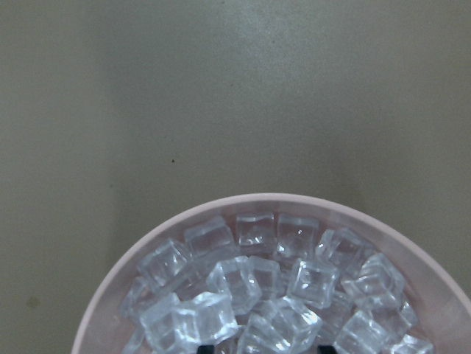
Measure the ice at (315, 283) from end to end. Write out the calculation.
Actual span ≈ 2.3 cm
Edge pixels: (291, 276), (334, 289)
Span in the image = sqrt((334 - 291)^2 + (289 - 276)^2) = 45 px
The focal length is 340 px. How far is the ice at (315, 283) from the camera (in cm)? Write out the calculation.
Depth = focal length * actual span / span in the image = 340 * 2.3 / 45 = 17.4 cm
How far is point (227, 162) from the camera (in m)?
0.26
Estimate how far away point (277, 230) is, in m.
0.19
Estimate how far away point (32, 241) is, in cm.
27.7
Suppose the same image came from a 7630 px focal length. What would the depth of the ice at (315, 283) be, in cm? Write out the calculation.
Depth = focal length * actual span / span in the image = 7630 * 2.3 / 45 = 390.0 cm
